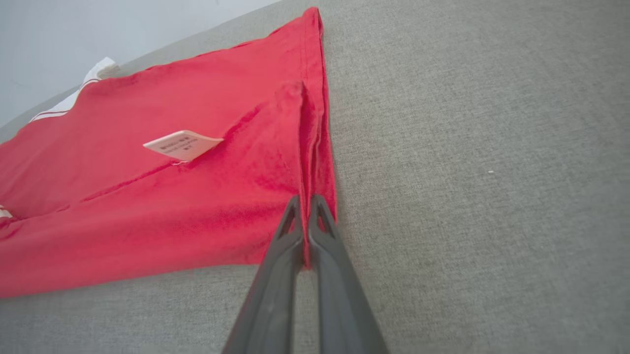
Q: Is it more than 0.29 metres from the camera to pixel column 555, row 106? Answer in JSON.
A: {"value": false}
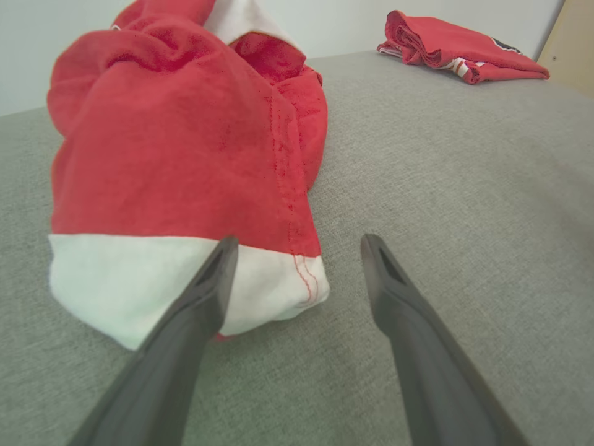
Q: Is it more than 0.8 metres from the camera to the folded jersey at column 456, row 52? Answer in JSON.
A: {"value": false}
